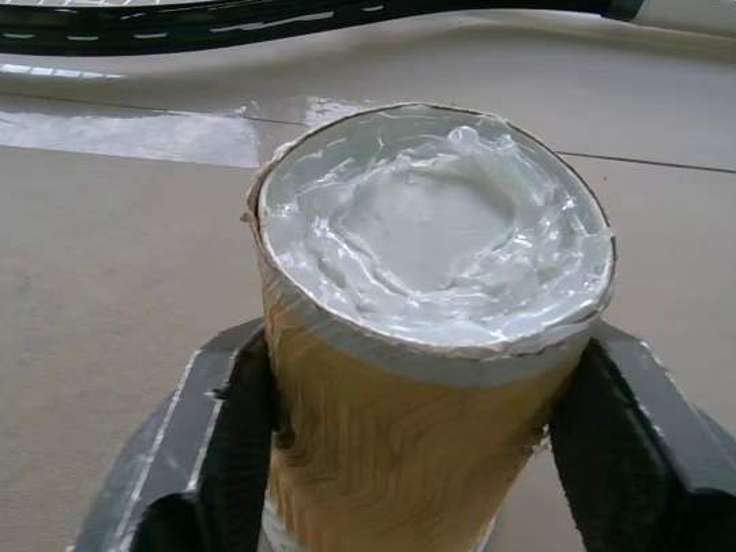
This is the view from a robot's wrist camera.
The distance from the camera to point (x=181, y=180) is 0.177 meters.
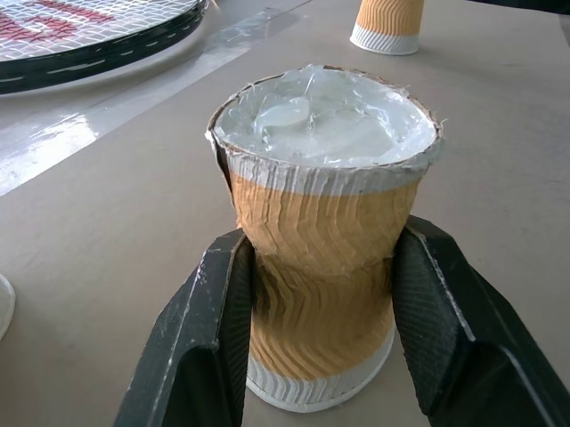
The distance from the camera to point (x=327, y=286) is 0.079 meters.
